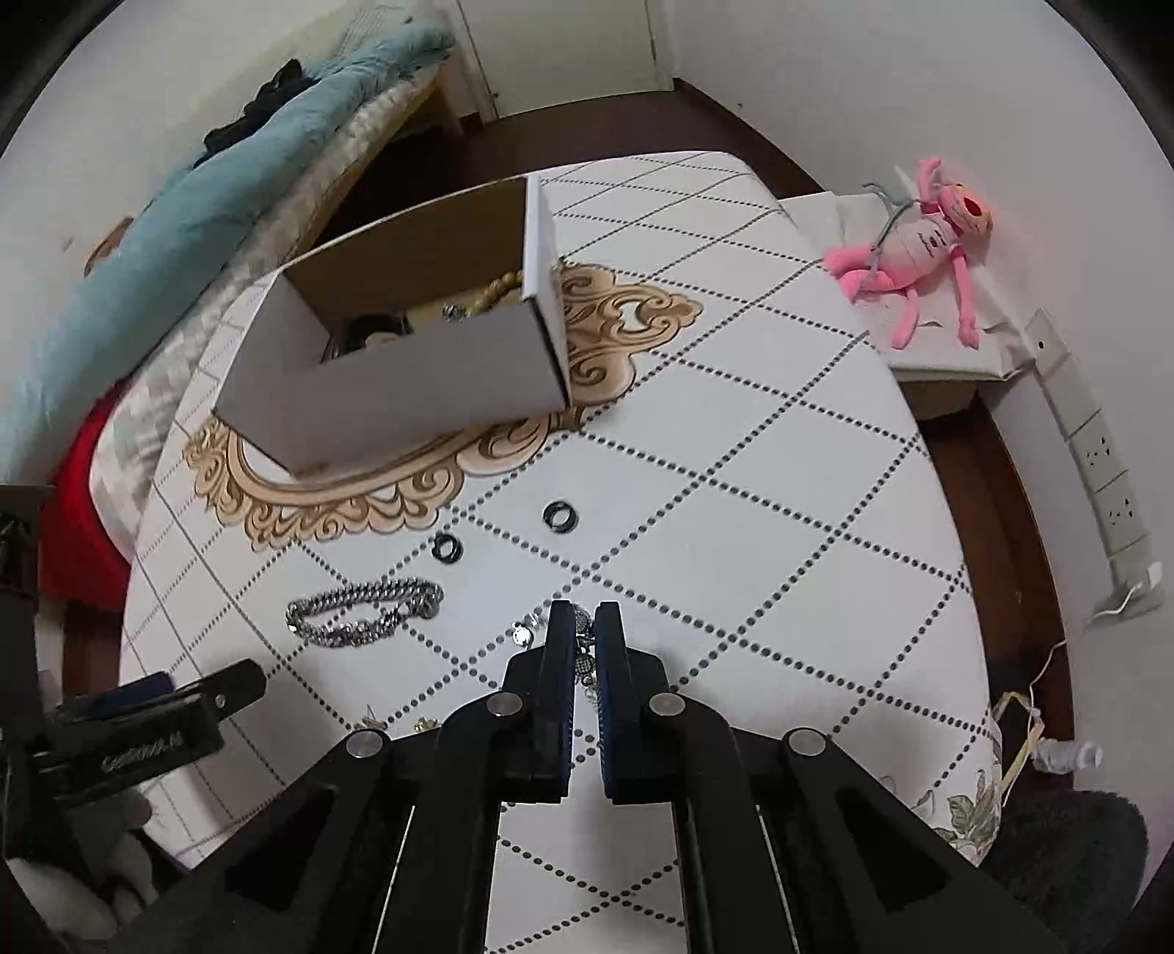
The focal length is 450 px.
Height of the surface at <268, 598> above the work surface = 0.00 m
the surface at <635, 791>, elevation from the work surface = 0.10 m
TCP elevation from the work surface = 0.04 m
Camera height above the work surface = 0.17 m
